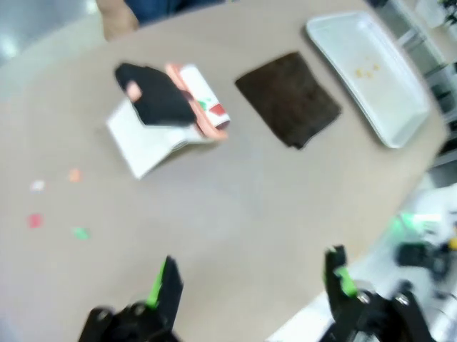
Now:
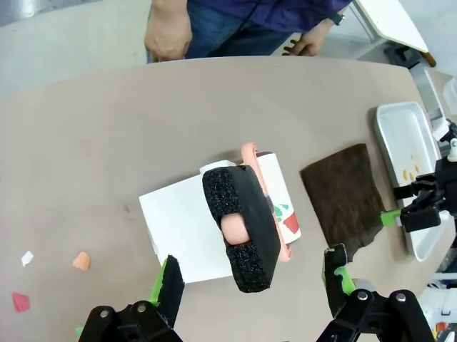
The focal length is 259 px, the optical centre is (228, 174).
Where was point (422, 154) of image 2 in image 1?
[380, 54]
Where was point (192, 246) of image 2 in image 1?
[141, 139]
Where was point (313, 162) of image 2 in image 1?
[245, 73]
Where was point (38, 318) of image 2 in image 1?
[47, 228]
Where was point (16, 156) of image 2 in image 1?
[23, 123]
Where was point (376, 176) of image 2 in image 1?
[320, 76]
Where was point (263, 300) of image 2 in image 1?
[219, 185]
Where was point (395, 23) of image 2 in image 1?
out of view
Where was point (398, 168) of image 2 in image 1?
[348, 68]
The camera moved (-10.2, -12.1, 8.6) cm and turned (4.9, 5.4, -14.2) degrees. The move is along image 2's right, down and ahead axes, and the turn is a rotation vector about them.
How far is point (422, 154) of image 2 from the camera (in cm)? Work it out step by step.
Same point in image 1: (380, 54)
Lens distortion: too large to triangulate
Depth by eye ≈ 58.0 cm
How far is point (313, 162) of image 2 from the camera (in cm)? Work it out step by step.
Same point in image 1: (245, 73)
Lens distortion: too large to triangulate
Depth by eye ≈ 38.5 cm
